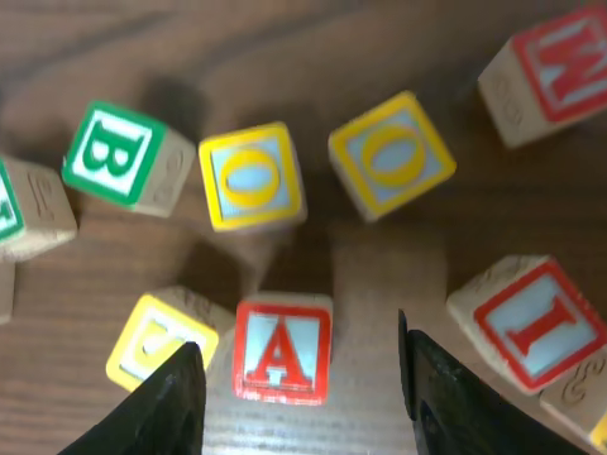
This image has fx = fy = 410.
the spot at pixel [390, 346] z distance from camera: 0.153 m.
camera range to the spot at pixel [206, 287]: 0.160 m.
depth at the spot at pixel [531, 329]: 0.121 m.
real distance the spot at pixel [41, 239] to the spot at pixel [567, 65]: 0.188 m.
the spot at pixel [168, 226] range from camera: 0.163 m.
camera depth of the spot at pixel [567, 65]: 0.124 m.
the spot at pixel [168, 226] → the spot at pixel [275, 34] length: 0.088 m.
